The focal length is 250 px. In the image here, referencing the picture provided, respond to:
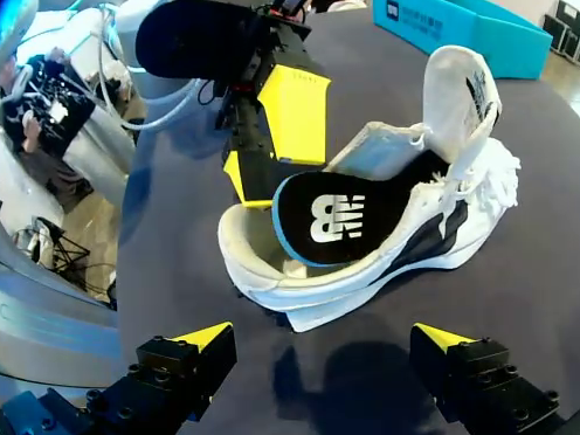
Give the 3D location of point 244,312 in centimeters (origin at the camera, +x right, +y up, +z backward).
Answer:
(-4.5, -9.0, -22.2)

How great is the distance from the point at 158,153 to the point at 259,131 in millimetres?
346

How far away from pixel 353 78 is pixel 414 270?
32.9cm

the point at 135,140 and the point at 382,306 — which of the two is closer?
the point at 382,306

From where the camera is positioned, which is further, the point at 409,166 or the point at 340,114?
the point at 340,114

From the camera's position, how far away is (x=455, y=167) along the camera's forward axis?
106mm

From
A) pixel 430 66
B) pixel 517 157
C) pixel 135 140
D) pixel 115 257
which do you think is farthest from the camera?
pixel 135 140

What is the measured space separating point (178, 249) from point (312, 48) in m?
0.489

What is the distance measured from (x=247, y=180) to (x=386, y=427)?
220 millimetres

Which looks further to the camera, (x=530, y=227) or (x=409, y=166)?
(x=530, y=227)

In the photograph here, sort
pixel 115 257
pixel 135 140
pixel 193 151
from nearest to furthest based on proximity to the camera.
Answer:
pixel 193 151 → pixel 115 257 → pixel 135 140

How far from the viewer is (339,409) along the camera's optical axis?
0.519 feet

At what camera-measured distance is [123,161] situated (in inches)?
53.72

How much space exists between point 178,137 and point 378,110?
33.9 centimetres

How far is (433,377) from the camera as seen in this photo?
0.067 metres

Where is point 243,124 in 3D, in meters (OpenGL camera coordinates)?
(-0.030, 0.058, -0.144)

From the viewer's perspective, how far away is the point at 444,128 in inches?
5.02

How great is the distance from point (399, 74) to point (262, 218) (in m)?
0.380

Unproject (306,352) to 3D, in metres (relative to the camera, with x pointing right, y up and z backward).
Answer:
(0.012, -0.117, -0.191)

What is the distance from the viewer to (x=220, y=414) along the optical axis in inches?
6.98

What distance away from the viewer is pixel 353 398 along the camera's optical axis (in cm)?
16.1

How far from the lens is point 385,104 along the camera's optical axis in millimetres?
312

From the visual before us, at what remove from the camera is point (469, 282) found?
178 millimetres
